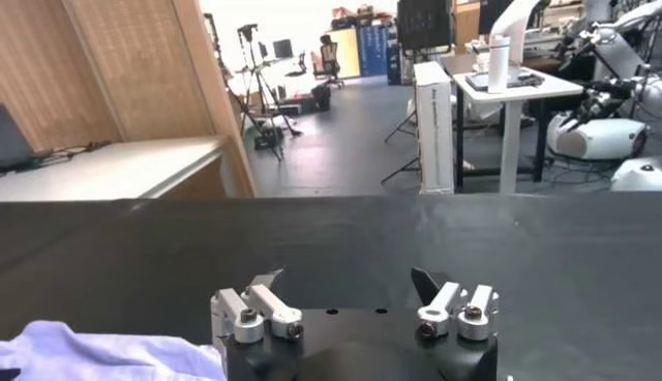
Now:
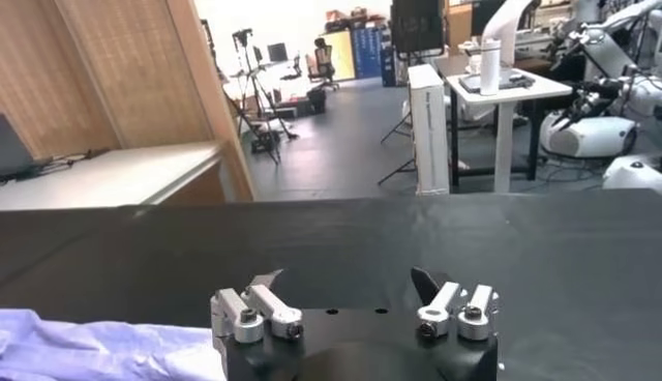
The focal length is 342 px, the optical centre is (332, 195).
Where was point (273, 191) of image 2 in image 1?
[275, 187]
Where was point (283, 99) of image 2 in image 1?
[288, 96]
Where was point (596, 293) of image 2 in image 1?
[610, 300]
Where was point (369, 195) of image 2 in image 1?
[373, 193]
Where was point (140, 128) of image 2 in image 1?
[142, 122]
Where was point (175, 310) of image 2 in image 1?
[168, 307]
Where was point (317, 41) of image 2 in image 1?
[322, 38]
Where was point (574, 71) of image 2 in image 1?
[583, 72]
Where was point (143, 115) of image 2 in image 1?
[145, 108]
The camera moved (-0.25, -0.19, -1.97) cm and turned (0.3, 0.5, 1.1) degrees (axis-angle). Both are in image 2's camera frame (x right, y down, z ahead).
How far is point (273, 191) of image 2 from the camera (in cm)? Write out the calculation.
Same point in image 1: (275, 187)
Lens distortion: small
Corrected for the turn = (275, 187) rotated by (-0.3, -0.5, -1.1) degrees = (272, 190)
Shift in x = 272 - 273 = -1 px, too small to triangulate
Estimated depth ≈ 295.9 cm
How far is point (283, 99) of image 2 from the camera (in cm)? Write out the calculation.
Same point in image 1: (288, 96)
Lens distortion: small
Corrected for the turn = (288, 96) rotated by (-0.3, -0.5, -1.1) degrees = (283, 99)
Shift in x = 283 - 283 = 0 px, too small to triangulate
Estimated depth ≈ 536.3 cm
